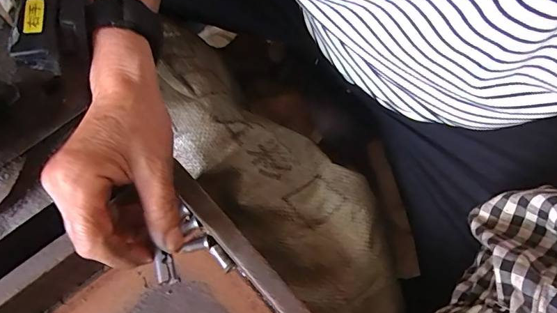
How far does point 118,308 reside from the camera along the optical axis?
12.56 inches

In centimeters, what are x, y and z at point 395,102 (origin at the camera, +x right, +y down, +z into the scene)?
(11.0, -5.0, 36.6)

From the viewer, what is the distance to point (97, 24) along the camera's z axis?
27.0 cm

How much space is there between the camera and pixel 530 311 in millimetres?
205

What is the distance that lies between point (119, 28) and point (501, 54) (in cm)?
24.7

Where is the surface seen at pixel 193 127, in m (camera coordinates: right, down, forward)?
(-0.079, -0.027, 0.369)

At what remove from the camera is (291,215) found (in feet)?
1.148

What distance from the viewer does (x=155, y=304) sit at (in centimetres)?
32.1

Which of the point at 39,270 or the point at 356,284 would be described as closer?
the point at 39,270

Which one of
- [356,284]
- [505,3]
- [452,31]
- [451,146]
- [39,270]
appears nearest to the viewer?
[505,3]

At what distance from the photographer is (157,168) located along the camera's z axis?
244 millimetres

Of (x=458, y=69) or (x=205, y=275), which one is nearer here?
(x=458, y=69)

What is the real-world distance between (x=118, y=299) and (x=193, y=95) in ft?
0.644

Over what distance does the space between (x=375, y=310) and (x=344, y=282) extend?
0.034 metres

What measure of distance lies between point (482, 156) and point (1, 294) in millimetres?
395

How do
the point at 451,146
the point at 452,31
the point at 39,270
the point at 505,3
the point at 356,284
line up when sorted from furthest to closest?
the point at 451,146, the point at 356,284, the point at 39,270, the point at 452,31, the point at 505,3

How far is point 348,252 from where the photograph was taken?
340 millimetres

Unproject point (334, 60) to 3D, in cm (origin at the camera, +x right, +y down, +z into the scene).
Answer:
(5.6, -9.5, 38.7)

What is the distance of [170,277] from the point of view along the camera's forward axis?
250mm

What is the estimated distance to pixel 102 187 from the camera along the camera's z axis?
0.227 metres

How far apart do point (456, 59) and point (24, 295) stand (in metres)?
0.344

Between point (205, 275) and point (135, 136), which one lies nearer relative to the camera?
point (135, 136)

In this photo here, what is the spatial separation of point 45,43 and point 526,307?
1.077 feet
